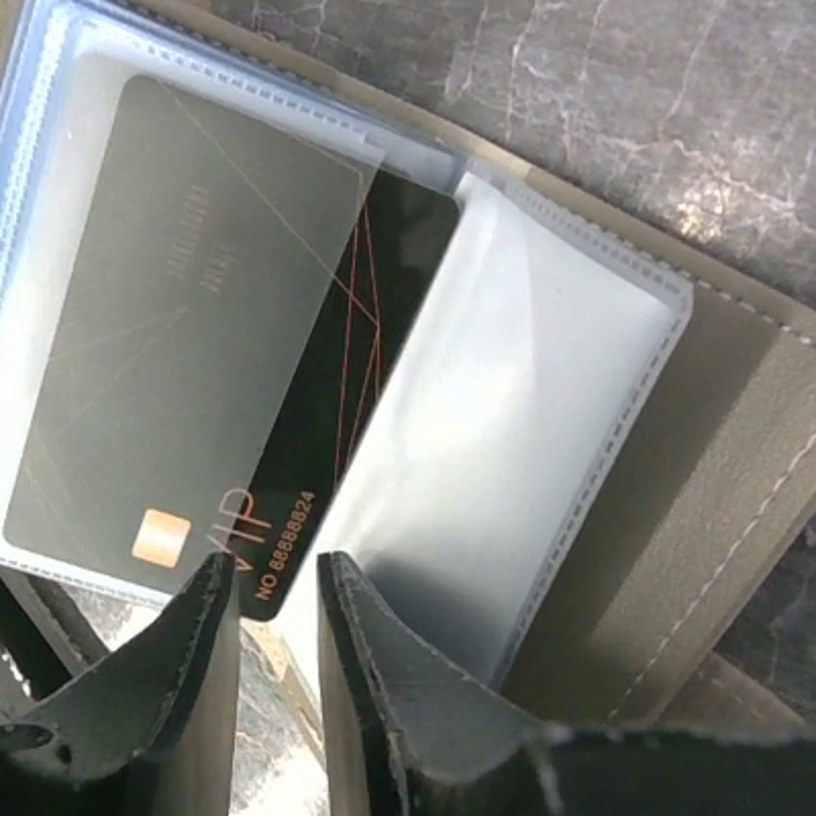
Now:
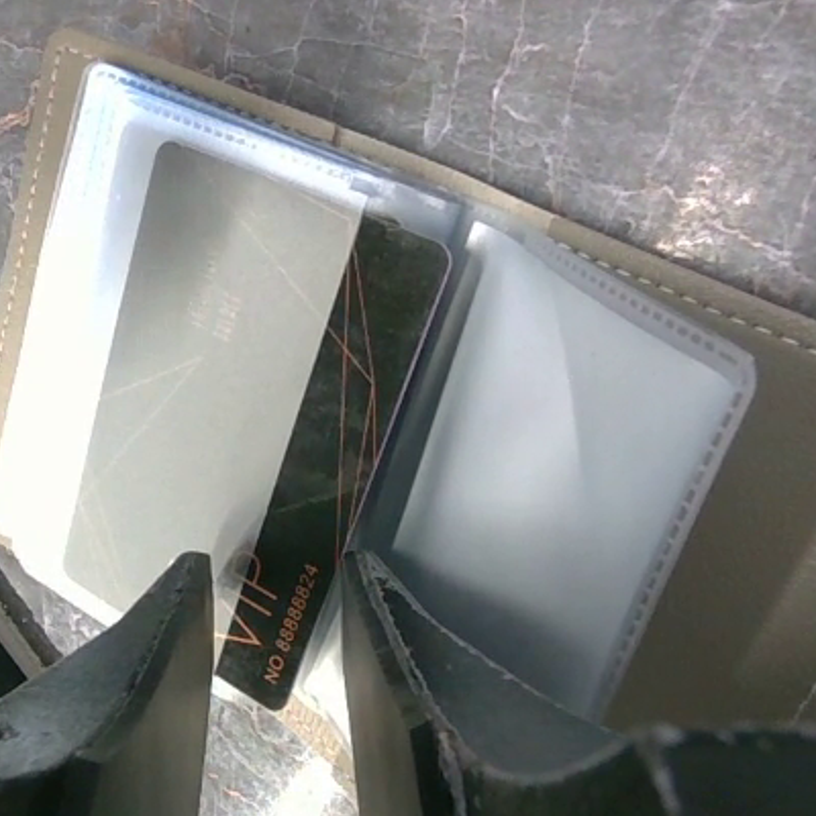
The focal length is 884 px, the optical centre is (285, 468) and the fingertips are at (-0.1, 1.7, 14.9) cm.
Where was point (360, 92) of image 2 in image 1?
[383, 49]
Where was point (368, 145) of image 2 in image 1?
[366, 93]
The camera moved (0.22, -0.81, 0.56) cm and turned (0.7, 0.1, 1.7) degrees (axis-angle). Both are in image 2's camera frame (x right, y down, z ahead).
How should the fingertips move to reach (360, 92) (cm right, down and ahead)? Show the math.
Match in image 1: (383, 49)
Lens distortion: small
With the camera's turn undone = (383, 49) rotated by (-0.7, -0.1, -1.7) degrees = (369, 60)
Shift in y = 60 − 92 = -32 px
Pixels from centre = 60 − 468 = -408 px
Depth = (focal length × move down − pixels from centre × move ahead) ÷ shift = (884 × (-0.81) − (-408) × 0.56) ÷ (-32) = (-716.04 − (-228.48)) ÷ (-32) = -487.56 ÷ (-32) = 15.2 cm
Right of the camera = (x − centre x) × depth ÷ focal length = (360 − 285) × 15.2 ÷ 884 = 1.3 cm
Down from the camera = (y − centre y) × depth ÷ focal length = (92 − 468) × 15.2 ÷ 884 = -6.5 cm
From the fingertips = (right, down, depth) − fingertips = (1.3, -6.5, 15.2) − (-0.1, 1.7, 14.9) = (1.4, -8.2, 0.3) cm
Between the fingers? no
